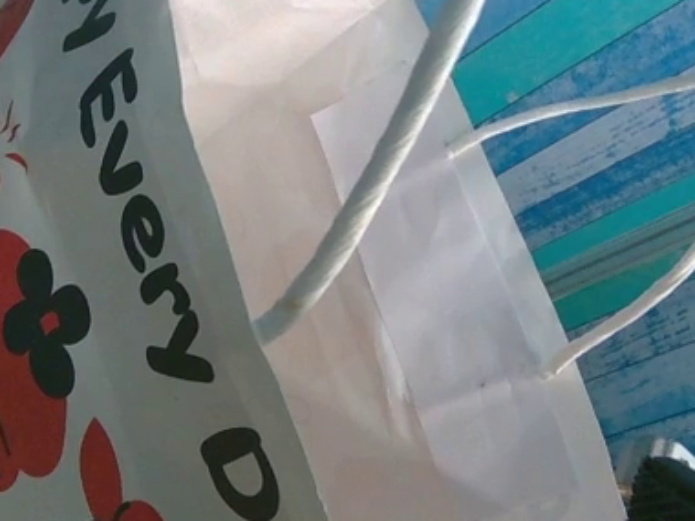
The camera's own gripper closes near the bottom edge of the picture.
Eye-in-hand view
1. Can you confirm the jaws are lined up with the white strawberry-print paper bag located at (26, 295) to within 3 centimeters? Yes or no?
no
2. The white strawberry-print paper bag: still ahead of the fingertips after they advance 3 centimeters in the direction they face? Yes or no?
yes
